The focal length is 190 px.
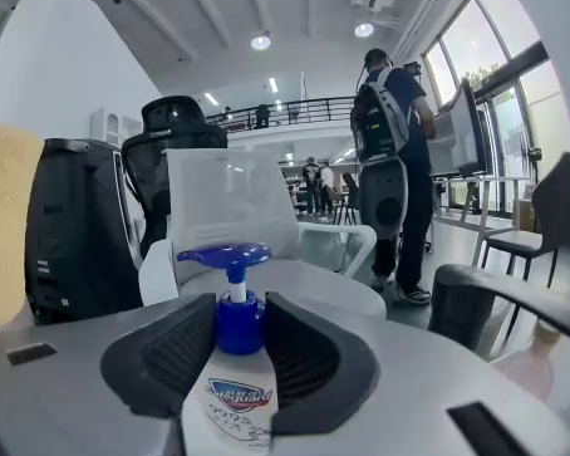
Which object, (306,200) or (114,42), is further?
(306,200)

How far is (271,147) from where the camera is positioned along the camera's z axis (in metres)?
5.495

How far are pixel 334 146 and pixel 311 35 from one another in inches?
137.44

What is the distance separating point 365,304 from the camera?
18.17 inches

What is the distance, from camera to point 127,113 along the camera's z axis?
1805 mm

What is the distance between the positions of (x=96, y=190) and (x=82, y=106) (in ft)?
6.116

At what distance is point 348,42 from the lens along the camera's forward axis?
423.7 centimetres

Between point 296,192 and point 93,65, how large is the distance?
17.085 feet

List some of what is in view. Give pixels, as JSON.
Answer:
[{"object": "soap dispenser", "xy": [240, 410]}]

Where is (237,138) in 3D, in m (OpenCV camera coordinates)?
(-1.310, -2.615, 5.056)

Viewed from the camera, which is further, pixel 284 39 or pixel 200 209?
pixel 284 39

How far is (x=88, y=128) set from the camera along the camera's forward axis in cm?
126.3

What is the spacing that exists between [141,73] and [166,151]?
3.205 meters

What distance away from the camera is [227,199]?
0.638 m

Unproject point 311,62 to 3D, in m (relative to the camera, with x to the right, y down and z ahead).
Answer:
(1.092, -4.945, 4.631)

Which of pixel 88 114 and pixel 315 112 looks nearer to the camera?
pixel 88 114

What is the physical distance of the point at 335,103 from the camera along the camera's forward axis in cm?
504.1

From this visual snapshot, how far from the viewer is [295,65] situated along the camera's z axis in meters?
4.691
